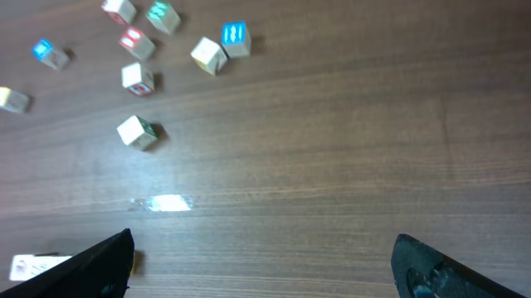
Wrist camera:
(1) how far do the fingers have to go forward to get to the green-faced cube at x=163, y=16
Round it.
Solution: Approx. 14 inches.
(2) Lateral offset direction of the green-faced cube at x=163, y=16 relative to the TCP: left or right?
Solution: Left, that's it.
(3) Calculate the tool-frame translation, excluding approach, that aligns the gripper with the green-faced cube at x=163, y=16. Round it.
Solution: Go 6 inches left and 3 inches up.
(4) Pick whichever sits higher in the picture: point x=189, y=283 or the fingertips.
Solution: The fingertips are higher in the picture.
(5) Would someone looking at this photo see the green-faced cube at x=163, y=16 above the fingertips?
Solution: Yes.
